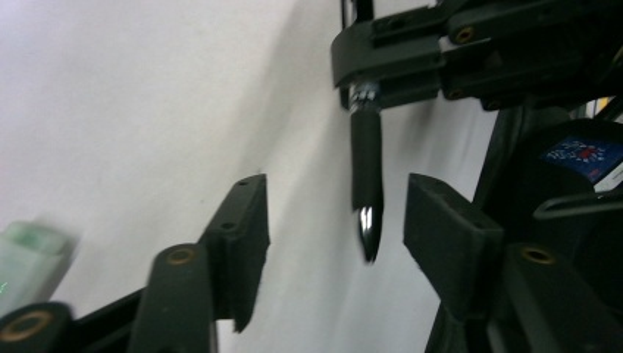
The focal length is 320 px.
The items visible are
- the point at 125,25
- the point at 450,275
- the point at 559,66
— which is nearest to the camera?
the point at 450,275

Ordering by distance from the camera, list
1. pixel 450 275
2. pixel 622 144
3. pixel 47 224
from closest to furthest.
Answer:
pixel 450 275 < pixel 47 224 < pixel 622 144

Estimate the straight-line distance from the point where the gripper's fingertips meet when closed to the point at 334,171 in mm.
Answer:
67

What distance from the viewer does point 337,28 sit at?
19.4cm

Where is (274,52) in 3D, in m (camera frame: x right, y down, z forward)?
(-0.021, -0.071, 0.182)

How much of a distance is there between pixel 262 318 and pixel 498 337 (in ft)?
0.391

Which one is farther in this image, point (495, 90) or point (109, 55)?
point (109, 55)

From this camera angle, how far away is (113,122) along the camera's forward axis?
6.20 inches

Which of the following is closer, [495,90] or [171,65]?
[495,90]

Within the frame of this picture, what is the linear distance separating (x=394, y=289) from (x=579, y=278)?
12.7 centimetres

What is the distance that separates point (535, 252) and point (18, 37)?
224 millimetres

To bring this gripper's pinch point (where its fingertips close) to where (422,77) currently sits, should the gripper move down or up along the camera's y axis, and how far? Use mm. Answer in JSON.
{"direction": "up", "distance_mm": 48}

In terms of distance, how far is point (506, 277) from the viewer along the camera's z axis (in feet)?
0.210

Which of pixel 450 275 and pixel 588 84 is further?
pixel 588 84

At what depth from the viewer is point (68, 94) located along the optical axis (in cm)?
15.5

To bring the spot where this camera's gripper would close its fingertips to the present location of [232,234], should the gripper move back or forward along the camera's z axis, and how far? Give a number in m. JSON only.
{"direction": "back", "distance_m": 0.041}

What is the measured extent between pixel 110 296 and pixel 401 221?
0.152 meters

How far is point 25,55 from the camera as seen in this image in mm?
153

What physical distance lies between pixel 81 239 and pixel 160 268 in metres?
0.113

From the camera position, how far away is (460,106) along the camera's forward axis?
206 millimetres

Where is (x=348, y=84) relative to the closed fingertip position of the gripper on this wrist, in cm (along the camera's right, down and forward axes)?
(0.6, -4.4, 1.5)

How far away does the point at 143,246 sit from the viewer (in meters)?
0.152

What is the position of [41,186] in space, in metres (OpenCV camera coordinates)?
(-0.125, 0.004, 0.146)

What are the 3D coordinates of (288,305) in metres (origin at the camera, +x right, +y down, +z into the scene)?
(-0.012, 0.066, 0.163)

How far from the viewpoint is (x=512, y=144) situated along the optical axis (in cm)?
30.2

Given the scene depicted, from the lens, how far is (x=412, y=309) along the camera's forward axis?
0.178 metres

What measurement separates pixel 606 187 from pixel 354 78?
0.247 m
